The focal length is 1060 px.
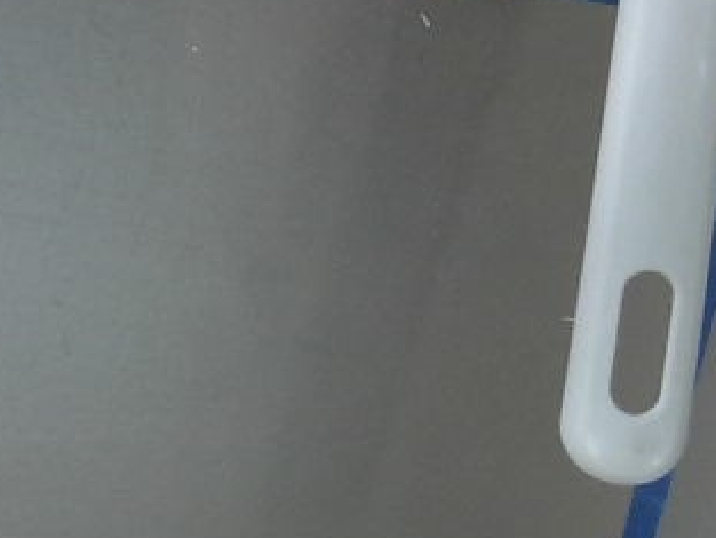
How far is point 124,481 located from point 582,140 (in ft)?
0.55

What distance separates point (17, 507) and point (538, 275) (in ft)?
0.57

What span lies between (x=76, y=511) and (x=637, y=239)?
205 millimetres

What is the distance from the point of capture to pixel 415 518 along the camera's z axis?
0.31 metres

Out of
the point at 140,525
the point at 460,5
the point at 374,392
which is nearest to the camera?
the point at 460,5

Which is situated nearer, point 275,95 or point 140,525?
point 275,95

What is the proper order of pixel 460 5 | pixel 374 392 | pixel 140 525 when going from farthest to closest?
pixel 140 525 > pixel 374 392 > pixel 460 5

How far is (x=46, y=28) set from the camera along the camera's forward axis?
0.926ft

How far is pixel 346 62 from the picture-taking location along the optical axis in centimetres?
27.6

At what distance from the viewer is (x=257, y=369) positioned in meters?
0.31

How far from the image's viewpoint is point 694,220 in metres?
0.20

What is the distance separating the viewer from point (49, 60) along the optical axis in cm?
28.5

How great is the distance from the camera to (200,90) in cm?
28.3

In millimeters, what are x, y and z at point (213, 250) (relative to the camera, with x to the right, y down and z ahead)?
(-40, -5, 296)

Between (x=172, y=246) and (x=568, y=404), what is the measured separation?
13.2cm

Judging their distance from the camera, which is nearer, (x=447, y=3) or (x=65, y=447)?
(x=447, y=3)

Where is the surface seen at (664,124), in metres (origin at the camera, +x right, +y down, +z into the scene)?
(0.057, -0.027, 0.194)

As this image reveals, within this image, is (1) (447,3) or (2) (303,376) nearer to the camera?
(1) (447,3)

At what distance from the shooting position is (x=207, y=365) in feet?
1.01

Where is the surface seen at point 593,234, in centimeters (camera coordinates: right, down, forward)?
(4.6, -0.7, 20.6)

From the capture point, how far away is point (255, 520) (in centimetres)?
32.1

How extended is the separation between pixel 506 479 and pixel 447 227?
0.08m

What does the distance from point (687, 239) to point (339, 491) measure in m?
0.15
